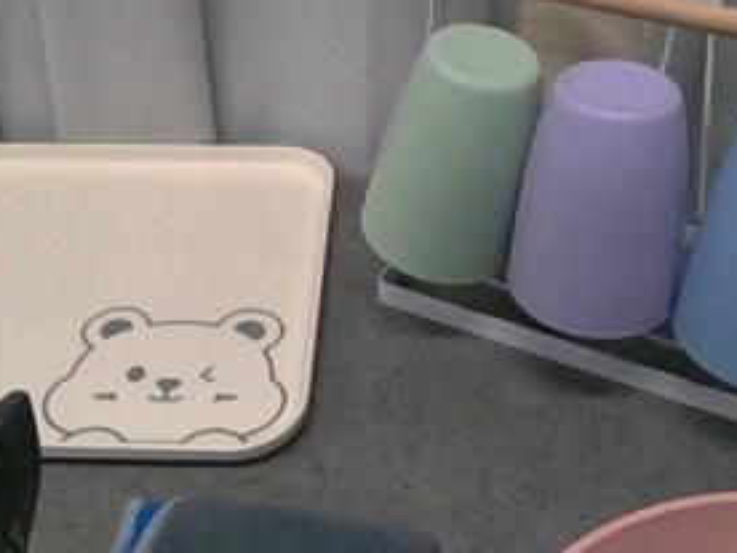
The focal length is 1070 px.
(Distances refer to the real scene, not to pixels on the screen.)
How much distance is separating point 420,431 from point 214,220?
0.702ft

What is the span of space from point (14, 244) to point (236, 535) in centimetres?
28.2

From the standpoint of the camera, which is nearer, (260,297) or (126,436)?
(126,436)

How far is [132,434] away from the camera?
0.498 meters

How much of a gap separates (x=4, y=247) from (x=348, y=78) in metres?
0.229

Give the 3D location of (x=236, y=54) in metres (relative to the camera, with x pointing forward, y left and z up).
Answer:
(0.669, 0.084, 0.142)

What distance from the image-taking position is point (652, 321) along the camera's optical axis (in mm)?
470

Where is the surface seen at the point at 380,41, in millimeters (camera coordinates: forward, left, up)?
(625, -7, 140)

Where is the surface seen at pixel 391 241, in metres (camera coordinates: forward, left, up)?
(0.509, -0.011, 0.017)

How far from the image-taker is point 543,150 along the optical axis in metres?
0.446

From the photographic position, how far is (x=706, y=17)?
1.561ft

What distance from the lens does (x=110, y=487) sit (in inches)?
18.73

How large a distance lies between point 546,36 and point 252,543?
289 millimetres

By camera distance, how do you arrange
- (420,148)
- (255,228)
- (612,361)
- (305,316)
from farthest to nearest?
(255,228)
(305,316)
(612,361)
(420,148)

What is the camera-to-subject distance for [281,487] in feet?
1.559

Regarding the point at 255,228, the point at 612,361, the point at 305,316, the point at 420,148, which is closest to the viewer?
the point at 420,148

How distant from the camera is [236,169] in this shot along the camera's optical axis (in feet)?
2.275

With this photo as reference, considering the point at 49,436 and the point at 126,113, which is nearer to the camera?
the point at 49,436

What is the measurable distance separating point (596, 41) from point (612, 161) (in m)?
0.126

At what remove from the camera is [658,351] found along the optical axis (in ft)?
1.653

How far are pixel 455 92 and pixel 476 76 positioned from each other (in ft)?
0.038

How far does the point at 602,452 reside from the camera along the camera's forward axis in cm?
49.0
